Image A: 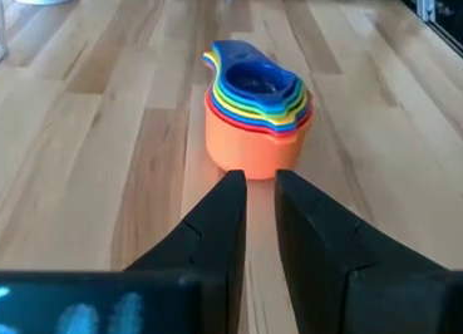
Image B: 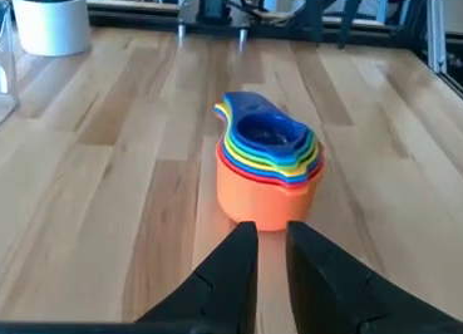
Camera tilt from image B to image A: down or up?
Down
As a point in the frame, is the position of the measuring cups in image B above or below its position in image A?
Below
